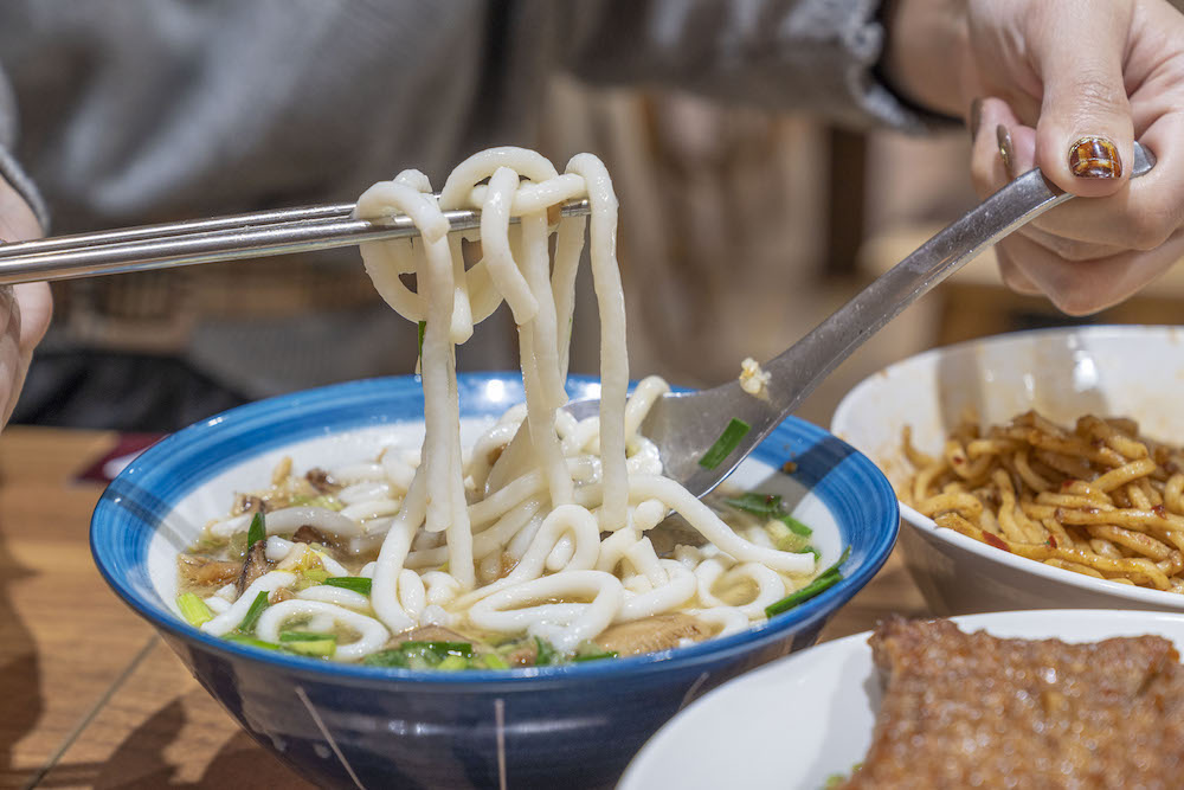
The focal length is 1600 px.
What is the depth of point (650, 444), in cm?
40.5
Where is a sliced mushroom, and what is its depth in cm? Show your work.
Location: (651, 634)
Opposite edges: (596, 641), (709, 628)
Apparent span = sqrt((709 - 596)^2 + (641 - 628)^2) = 114 px
True span ≈ 2.4 cm
Distance = focal length * true span / apparent span = 1600 * 2.4 / 114 = 33.7 cm
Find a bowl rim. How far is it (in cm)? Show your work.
Location: (475, 679)
Opposite edges: (90, 537), (866, 584)
Apparent span = sqrt((866 - 90)^2 + (584 - 537)^2) = 777 px
True span ≈ 14.8 cm
Distance = focal length * true span / apparent span = 1600 * 14.8 / 777 = 30.5 cm
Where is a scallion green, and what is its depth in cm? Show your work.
Location: (810, 588)
Opposite edges: (766, 616), (850, 554)
Apparent span = sqrt((850 - 766)^2 + (616 - 554)^2) = 104 px
True span ≈ 2.2 cm
Distance = focal length * true span / apparent span = 1600 * 2.2 / 104 = 33.8 cm
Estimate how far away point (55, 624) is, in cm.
42.6
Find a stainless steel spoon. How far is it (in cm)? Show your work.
Location: (831, 338)
Opposite edges: (495, 480), (1144, 148)
Apparent span = sqrt((1144 - 495)^2 + (480 - 148)^2) = 729 px
True span ≈ 17.6 cm
Distance = focal length * true span / apparent span = 1600 * 17.6 / 729 = 38.6 cm
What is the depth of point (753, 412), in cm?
39.2
